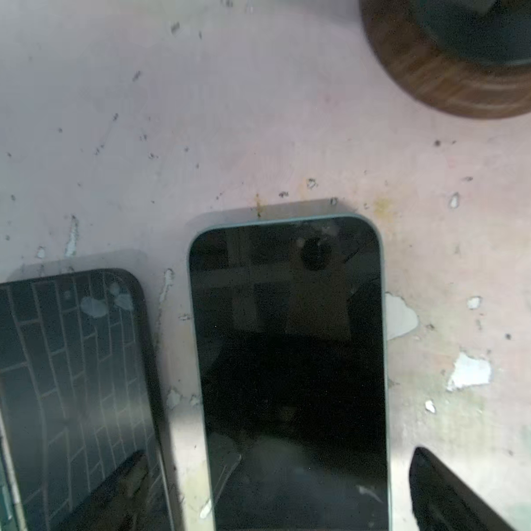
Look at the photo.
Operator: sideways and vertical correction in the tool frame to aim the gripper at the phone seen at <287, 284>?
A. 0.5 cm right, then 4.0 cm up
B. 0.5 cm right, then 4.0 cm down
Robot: A.
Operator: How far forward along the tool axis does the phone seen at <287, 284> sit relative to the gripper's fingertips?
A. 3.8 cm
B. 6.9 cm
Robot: A.
